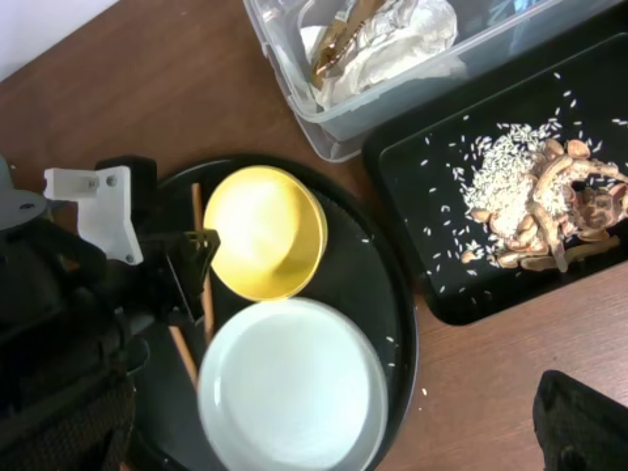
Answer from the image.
What depth would a depth sensor at the camera report for the point at (138,34)? A rough figure will do. Say it as you would aloud.
=> twenty inches
Report the depth value at the point at (372,183). A rough figure will do. Say it as you would aloud.
=> sixteen inches
Which lies at the greater depth: the point at (90,297) or the point at (544,62)?
=> the point at (544,62)
Depth of the point at (288,237) from the viewer? A rough figure will do. Say it as you would aloud.
=> seventeen inches
Is the point at (397,49) less than 6 inches from the camera? (yes/no)
=> no
I'd like the distance from the camera to the point at (465,102). A rough figure will do. Say it as you would aloud.
=> fifteen inches
